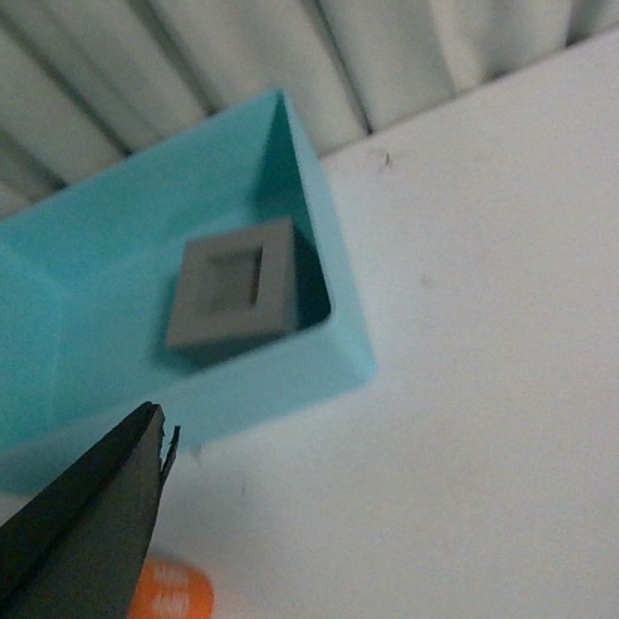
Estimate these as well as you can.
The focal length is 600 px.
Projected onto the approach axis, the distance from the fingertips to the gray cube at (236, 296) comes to 280 mm.
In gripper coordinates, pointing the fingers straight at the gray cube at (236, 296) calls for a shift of 76 mm to the left and 154 mm down.
